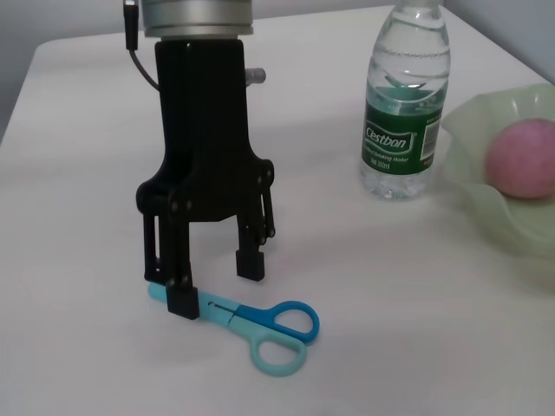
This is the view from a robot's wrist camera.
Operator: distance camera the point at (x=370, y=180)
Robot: 44.4 centimetres
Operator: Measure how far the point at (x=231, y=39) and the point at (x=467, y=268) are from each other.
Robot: 23.3 centimetres
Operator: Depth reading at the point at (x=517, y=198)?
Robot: 43.9 centimetres
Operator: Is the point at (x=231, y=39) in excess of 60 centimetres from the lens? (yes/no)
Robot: No
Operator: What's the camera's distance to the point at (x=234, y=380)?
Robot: 31.6 centimetres
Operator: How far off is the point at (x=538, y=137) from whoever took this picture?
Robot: 40.9 centimetres
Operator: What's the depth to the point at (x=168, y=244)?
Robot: 29.0 centimetres
